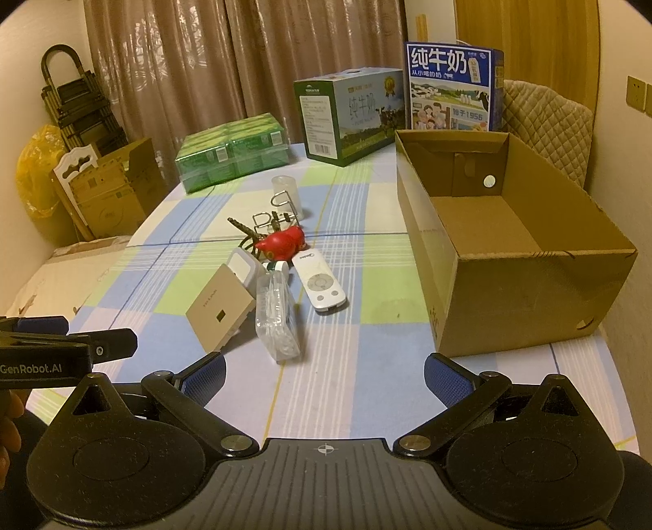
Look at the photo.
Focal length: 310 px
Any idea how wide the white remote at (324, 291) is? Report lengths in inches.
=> It's about 1.6 inches across.
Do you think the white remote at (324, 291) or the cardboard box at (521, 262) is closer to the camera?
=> The cardboard box, I think.
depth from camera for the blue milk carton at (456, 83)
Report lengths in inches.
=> Roughly 21.4 inches from the viewpoint.
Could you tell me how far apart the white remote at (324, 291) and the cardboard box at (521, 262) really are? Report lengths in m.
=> approx 0.226 meters
